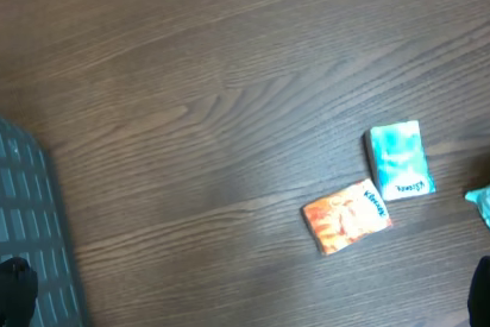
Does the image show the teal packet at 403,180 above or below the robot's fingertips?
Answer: In the image, the teal packet at 403,180 is above the robot's fingertips.
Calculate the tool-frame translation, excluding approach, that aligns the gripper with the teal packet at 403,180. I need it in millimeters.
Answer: You'd move 160 millimeters to the right and 125 millimeters down.
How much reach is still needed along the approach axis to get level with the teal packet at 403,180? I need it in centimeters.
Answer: About 25.2 centimeters along the axis.
